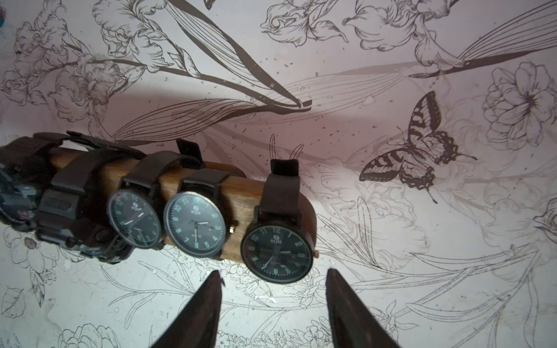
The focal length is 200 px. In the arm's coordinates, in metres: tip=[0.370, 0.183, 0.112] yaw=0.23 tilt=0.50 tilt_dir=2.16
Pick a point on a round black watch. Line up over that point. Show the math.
Round black watch: at (198, 216)
Where the gripper would land: (279, 269)
Gap right in the image ≈ -0.047 m
Gap up in the image ≈ 0.025 m
Image right, in the arm's axes = (cos(yaw), sin(yaw)) = (cos(0.23), sin(0.23)) = (0.974, 0.228)
Image up, in the arm's axes = (-sin(yaw), cos(yaw)) = (-0.228, 0.974)
Move = gap right × image right + gap up × image up = -0.047 × (0.974, 0.228) + 0.025 × (-0.228, 0.974) = (-0.051, 0.014) m
Target = tip + move = (0.370, 0.183) + (-0.051, 0.014) = (0.319, 0.197) m
Distance to move = √((-0.051)² + 0.014²) = 0.053 m
Lined up before moving (within 0.02 m)? 0.053 ≥ 0.02, so no
